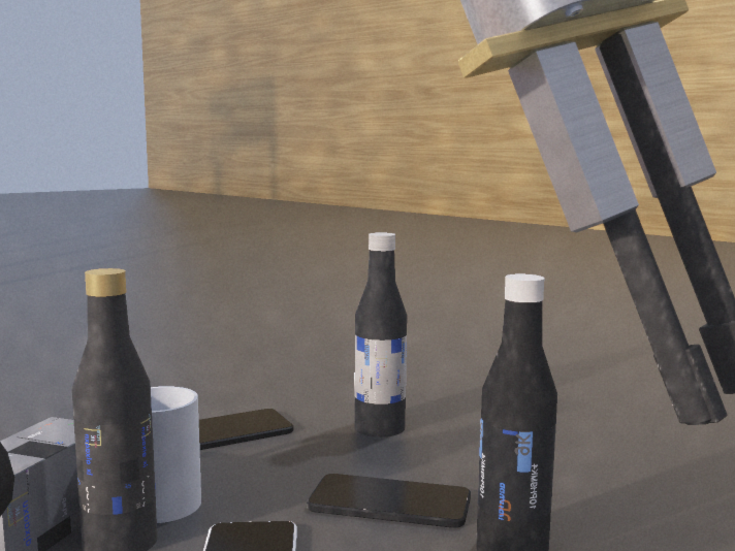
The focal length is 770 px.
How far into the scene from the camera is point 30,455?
63.2cm

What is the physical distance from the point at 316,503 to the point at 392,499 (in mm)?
70

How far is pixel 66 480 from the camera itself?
0.65m

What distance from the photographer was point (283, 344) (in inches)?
50.60

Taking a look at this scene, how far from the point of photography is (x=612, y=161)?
0.758 ft

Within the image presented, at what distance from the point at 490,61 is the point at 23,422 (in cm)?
86.4

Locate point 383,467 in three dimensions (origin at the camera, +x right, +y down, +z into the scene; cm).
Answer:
(1.7, 20.1, 79.7)

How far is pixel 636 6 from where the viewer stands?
248mm

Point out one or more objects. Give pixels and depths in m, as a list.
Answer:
- phone [391, 499]: 0.708 m
- bottle [517, 435]: 0.590 m

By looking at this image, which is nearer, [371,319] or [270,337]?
[371,319]

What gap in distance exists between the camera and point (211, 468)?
0.79 meters

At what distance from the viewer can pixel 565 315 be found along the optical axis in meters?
1.52

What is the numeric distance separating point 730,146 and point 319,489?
2431 mm

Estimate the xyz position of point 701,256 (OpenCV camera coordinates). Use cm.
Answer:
(10.8, -0.6, 24.6)

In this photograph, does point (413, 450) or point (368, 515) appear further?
point (413, 450)

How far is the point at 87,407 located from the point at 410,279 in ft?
4.44

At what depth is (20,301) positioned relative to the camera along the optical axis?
1.60 m
